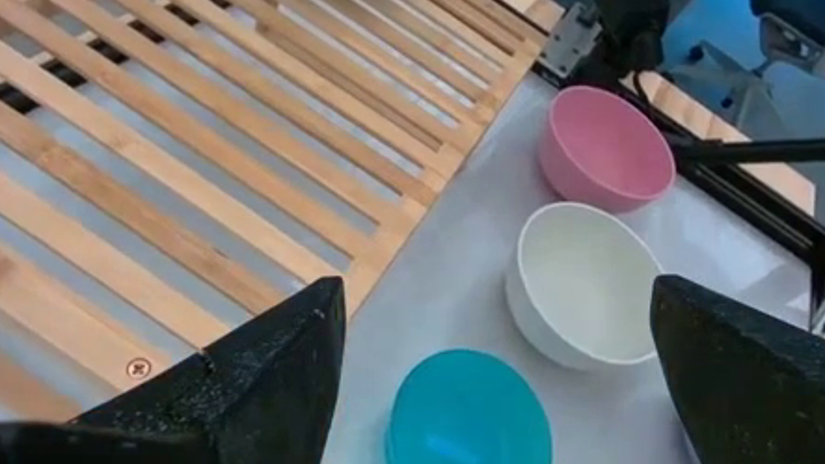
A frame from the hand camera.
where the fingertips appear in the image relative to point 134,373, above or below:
above
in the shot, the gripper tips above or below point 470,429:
above
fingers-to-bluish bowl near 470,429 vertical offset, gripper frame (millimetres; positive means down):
260
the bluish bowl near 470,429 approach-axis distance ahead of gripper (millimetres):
268
